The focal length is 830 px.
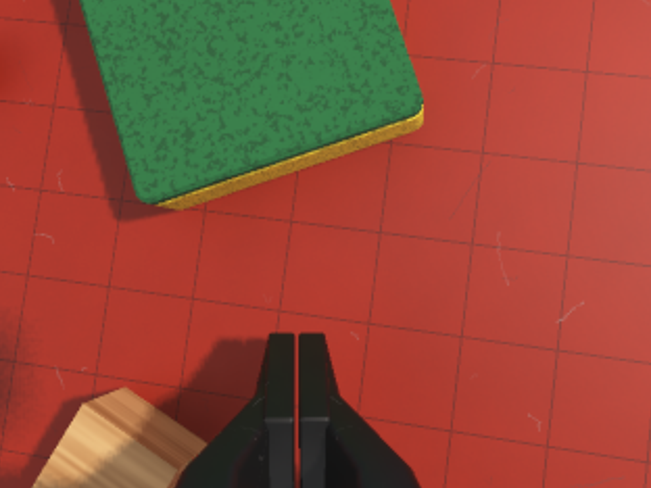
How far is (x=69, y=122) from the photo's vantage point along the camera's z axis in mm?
215

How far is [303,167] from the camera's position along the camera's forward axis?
20.4 centimetres

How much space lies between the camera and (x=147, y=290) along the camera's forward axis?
0.693 ft

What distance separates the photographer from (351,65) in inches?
7.07

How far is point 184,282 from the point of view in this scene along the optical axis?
0.210 m

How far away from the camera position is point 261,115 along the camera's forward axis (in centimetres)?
18.2

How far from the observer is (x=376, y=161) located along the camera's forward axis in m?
0.205

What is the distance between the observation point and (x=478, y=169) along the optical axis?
20.2 centimetres

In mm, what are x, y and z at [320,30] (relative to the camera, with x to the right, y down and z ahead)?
(-1, -48, 181)

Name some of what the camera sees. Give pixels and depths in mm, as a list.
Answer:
- block (113, 472): 184 mm
